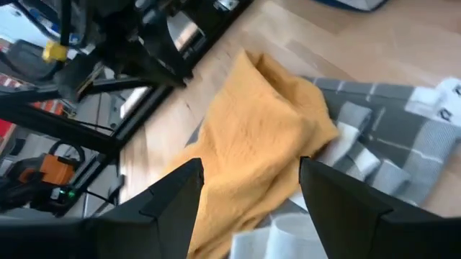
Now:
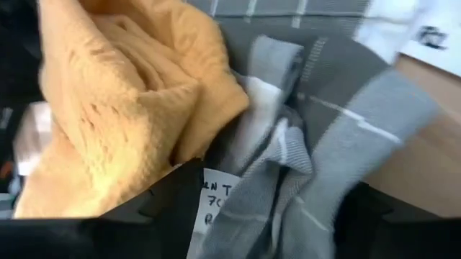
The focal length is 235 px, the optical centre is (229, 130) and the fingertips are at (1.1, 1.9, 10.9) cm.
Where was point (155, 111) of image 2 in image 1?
[305, 126]
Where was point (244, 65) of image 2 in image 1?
[336, 115]
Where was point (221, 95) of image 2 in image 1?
[326, 127]
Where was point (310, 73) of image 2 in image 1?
[375, 123]
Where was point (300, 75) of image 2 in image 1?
[370, 125]
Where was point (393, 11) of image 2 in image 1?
[425, 99]
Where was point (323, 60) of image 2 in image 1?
[384, 118]
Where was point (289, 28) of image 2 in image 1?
[364, 100]
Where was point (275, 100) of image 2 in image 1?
[353, 135]
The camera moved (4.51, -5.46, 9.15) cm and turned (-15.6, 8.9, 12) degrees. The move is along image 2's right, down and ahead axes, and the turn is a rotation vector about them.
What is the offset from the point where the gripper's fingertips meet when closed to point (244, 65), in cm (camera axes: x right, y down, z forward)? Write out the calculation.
In image 1: (336, 115)
Lens distortion: small
Without the rotation = (336, 115) rotated by (15.6, -8.9, -12) degrees = (288, 32)
Shift in x = 288 − 244 = 44 px
Pixels from centre = 288 − 229 = 59 px
Depth = (focal length × move right − pixels from centre × move ahead) ÷ shift = (235 × 4.51 − 59 × 9.15) ÷ 44 = (1059.85 − 539.85) ÷ 44 = 520 ÷ 44 = 11.8 cm
Right of the camera = (x − centre x) × depth ÷ focal length = (244 − 229) × 11.8 ÷ 235 = 0.8 cm
Down from the camera = (y − centre y) × depth ÷ focal length = (65 − 130) × 11.8 ÷ 235 = -3.3 cm
From the fingertips = (right, down, depth) − fingertips = (0.8, -3.3, 11.8) − (1.1, 1.9, 10.9) = (-0.3, -5.2, 0.9) cm
Would closing now pinch that exact spot? no
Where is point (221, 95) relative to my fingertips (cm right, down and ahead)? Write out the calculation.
In image 1: (326, 127)
Lens distortion: small
Without the rotation = (326, 127) rotated by (15.6, -8.9, -12) degrees = (280, 47)
Shift in x = 280 − 221 = 59 px
Pixels from centre = 280 − 229 = 51 px
Depth = (focal length × move right − pixels from centre × move ahead) ÷ shift = (235 × 4.51 − 51 × 9.15) ÷ 59 = (1059.85 − 466.65) ÷ 59 = 593.2 ÷ 59 = 10.1 cm
Right of the camera = (x − centre x) × depth ÷ focal length = (221 − 229) × 10.1 ÷ 235 = -0.3 cm
Down from the camera = (y − centre y) × depth ÷ focal length = (95 − 130) × 10.1 ÷ 235 = -1.5 cm
From the fingertips = (right, down, depth) − fingertips = (-0.3, -1.5, 10.1) − (1.1, 1.9, 10.9) = (-1.4, -3.4, -0.8) cm
Would closing now pinch that exact spot? no
